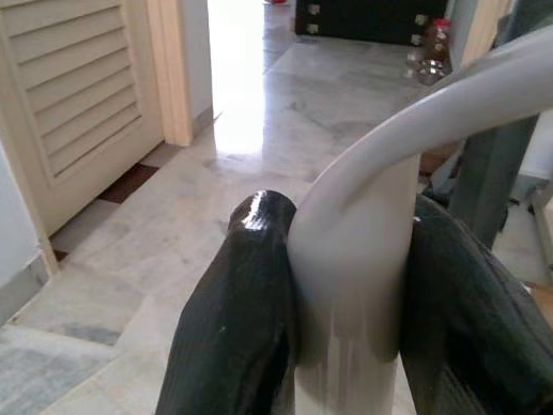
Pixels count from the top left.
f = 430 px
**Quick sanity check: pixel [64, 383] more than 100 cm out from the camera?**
No.

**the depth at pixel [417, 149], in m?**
The camera is 0.056 m from pixel [417, 149].

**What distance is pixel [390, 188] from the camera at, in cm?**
About 6.2 cm from the camera.

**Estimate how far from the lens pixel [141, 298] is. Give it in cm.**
About 98.3 cm.

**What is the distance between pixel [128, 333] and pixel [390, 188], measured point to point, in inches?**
That's roughly 37.3 in.

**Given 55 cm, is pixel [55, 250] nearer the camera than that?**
No.

